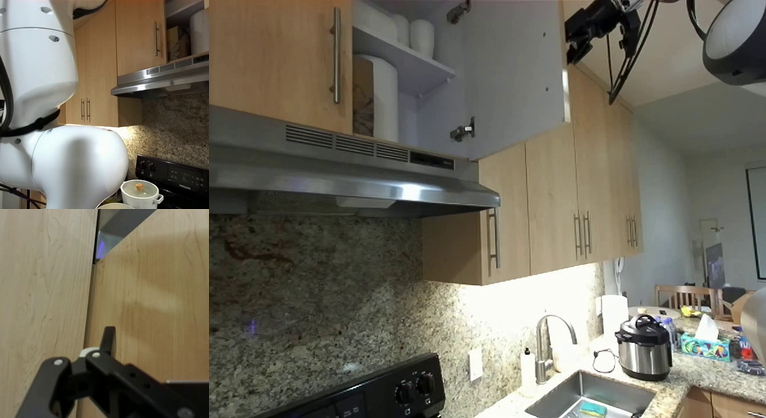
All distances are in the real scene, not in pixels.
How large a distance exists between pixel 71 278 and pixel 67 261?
1.47 inches

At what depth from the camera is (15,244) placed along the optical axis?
42.7 centimetres

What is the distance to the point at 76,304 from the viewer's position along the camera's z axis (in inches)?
17.13

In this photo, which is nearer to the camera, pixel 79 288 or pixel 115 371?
pixel 115 371

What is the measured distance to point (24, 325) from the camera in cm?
40.3

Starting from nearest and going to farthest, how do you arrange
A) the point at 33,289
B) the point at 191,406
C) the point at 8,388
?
the point at 191,406 < the point at 8,388 < the point at 33,289

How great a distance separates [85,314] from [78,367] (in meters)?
0.32

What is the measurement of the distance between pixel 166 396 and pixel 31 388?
0.06 m

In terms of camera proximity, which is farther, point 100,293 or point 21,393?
point 100,293

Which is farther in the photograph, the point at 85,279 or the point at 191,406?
the point at 85,279

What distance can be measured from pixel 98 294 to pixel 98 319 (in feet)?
0.18

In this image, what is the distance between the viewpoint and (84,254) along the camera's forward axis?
1.509 ft

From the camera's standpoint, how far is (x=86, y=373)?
0.11 m

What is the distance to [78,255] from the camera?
1.497 feet

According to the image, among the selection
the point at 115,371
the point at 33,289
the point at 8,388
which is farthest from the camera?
the point at 33,289

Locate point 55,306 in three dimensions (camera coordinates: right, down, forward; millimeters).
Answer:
(-92, -14, 424)

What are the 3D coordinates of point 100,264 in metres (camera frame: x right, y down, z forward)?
(-0.008, -0.107, 0.465)

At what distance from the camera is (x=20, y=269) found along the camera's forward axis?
1.380ft

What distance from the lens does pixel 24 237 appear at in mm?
434

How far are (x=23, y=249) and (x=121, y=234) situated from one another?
204 mm

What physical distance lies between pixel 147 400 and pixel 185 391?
21 millimetres

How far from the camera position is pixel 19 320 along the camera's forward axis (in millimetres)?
402

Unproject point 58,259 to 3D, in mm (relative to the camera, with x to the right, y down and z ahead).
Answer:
(-90, -109, 443)
